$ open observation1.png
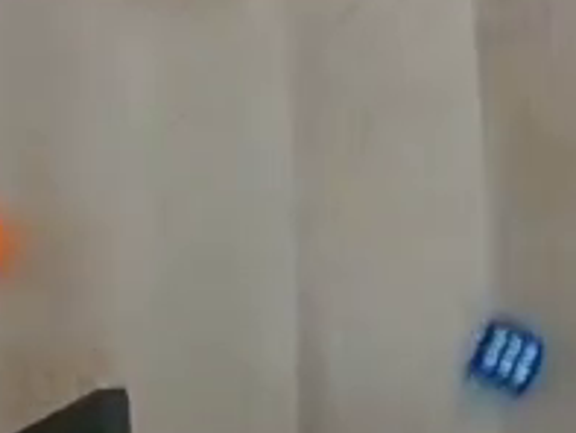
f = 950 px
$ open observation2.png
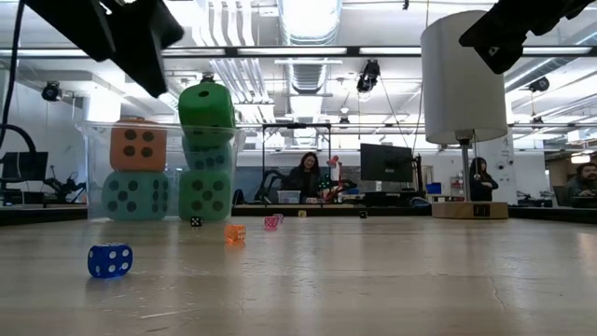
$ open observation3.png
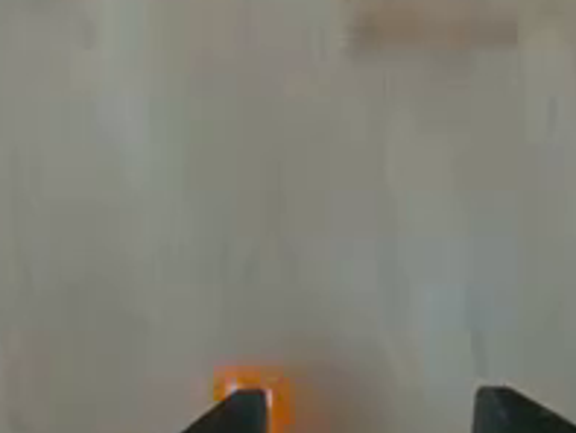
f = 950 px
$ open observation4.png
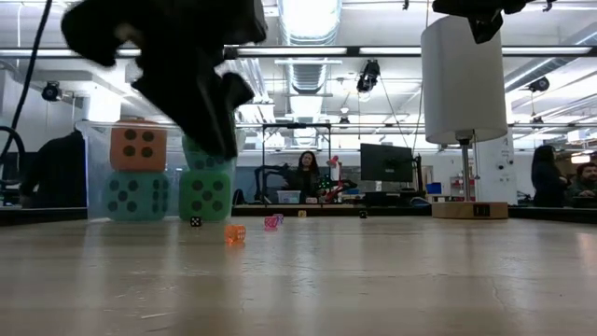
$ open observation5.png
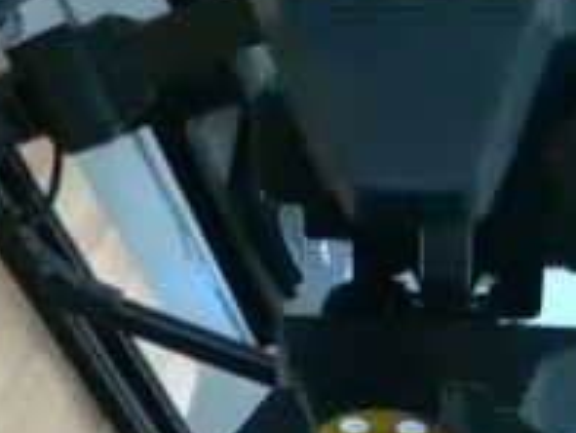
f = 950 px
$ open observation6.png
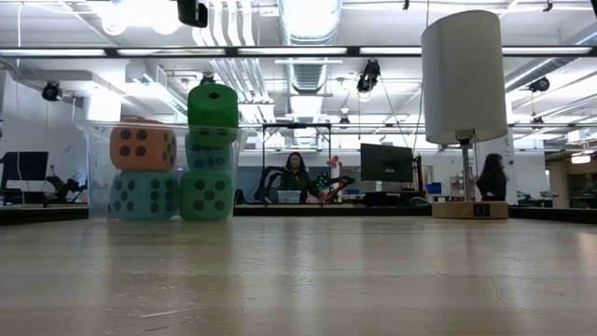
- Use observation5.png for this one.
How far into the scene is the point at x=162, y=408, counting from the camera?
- About 85.9cm.
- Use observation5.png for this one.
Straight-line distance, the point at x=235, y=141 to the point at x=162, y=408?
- About 38.3cm.
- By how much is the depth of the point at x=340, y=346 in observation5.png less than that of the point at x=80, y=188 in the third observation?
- 2.9cm.
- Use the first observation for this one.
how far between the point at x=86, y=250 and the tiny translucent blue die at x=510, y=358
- About 10.3cm.
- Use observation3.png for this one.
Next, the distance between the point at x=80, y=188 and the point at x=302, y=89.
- About 4.9cm.
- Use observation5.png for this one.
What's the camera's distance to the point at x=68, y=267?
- About 76.5cm.
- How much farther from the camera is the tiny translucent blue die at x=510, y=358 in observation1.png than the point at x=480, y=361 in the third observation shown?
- 3.4cm.
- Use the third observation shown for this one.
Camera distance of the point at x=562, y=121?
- About 19.2cm.
